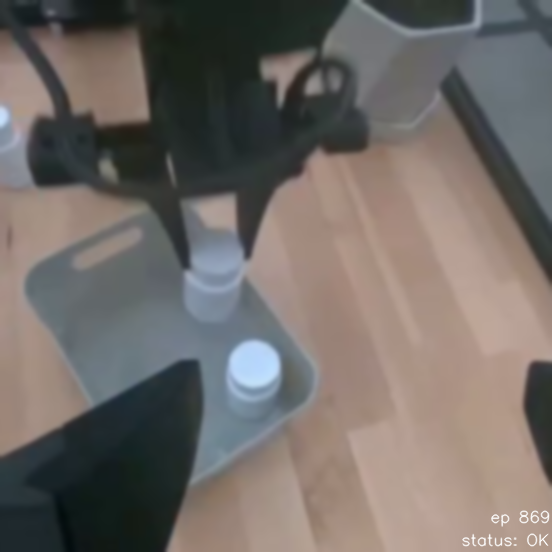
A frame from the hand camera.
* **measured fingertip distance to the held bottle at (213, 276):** 10.1 inches
